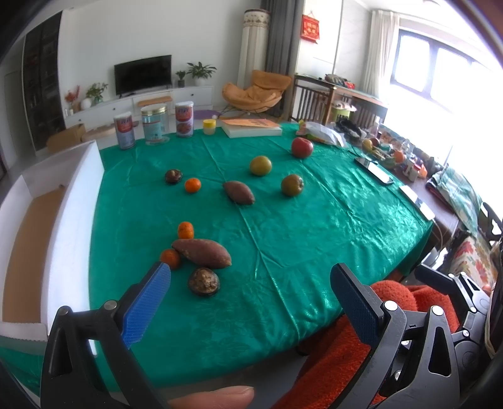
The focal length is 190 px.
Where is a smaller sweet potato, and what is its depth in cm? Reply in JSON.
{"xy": [240, 193], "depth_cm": 37.0}
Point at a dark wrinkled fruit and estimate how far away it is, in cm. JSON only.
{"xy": [203, 282], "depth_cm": 23.1}
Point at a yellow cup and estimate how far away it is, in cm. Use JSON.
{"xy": [208, 124], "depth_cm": 63.2}
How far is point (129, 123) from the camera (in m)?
0.509
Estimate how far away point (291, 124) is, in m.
0.846
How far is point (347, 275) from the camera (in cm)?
9.1
